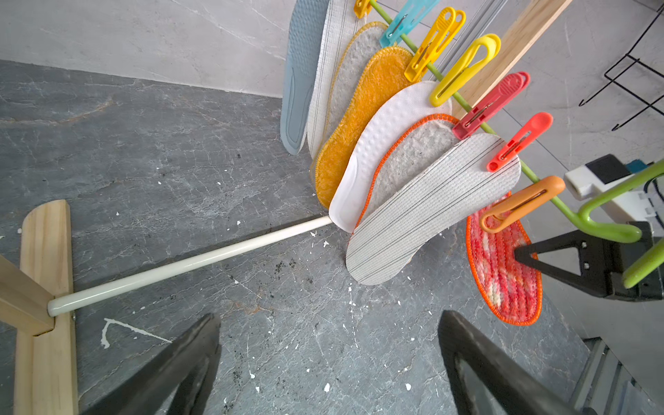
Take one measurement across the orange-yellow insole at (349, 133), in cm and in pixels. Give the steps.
Physical span ~ 20.0 cm
Opposite edges: (315, 185), (405, 49)
Span in the image = sqrt((405 - 315)**2 + (185 - 49)**2) = 163 px
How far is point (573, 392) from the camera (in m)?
0.40
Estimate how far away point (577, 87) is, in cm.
51.4
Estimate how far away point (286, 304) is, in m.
0.29
